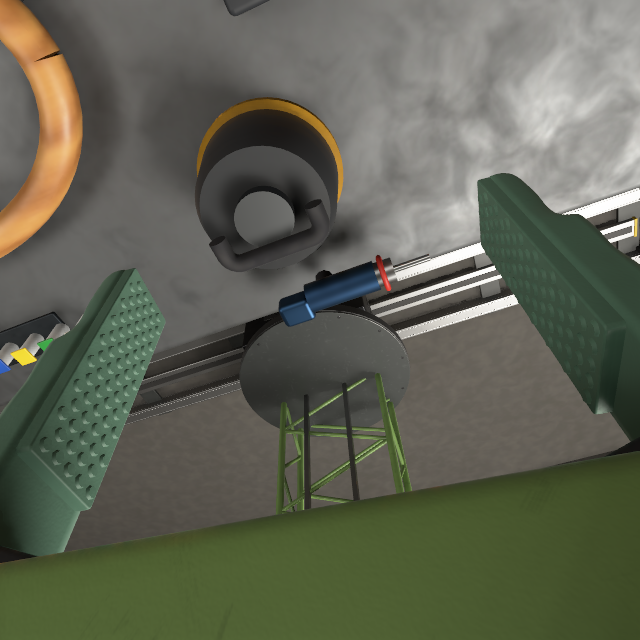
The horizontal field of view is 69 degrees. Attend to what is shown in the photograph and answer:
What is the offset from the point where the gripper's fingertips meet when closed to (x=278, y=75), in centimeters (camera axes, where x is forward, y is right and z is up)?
(29.6, -3.5, 21.1)

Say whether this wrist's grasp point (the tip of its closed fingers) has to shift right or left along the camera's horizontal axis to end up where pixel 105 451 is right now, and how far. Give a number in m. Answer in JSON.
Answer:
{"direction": "left", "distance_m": 0.047}

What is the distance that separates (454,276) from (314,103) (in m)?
1.072

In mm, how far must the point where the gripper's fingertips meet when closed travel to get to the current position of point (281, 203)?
264

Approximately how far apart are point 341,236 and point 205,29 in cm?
24.1

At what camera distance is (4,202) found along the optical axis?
50.4 cm

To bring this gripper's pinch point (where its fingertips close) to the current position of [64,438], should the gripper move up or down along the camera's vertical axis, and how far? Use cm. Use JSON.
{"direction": "down", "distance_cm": 4.4}

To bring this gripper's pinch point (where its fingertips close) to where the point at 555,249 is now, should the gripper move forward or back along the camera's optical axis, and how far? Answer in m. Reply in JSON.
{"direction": "back", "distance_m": 0.049}

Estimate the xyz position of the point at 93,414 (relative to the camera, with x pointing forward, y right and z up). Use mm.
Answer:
(110, -53, -22)

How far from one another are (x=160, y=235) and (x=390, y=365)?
904 mm

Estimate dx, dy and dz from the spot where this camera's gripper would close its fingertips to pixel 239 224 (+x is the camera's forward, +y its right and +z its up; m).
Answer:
(0.260, -0.066, 0.063)

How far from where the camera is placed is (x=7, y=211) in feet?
1.574

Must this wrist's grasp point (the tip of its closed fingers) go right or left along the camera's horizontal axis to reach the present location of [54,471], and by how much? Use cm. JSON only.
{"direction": "left", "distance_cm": 5.0}

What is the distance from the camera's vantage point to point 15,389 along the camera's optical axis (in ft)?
2.186

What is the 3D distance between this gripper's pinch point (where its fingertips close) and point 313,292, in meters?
0.368

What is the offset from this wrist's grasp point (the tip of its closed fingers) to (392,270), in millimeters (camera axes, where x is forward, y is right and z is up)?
(354, 81, 33)

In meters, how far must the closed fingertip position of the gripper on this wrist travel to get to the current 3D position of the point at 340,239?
0.406

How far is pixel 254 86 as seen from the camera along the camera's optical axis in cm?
44.6

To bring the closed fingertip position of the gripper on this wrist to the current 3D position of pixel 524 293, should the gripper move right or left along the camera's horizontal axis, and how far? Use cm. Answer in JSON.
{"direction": "right", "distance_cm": 5.3}

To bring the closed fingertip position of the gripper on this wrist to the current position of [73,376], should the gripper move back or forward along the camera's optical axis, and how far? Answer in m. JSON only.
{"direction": "back", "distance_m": 0.039}
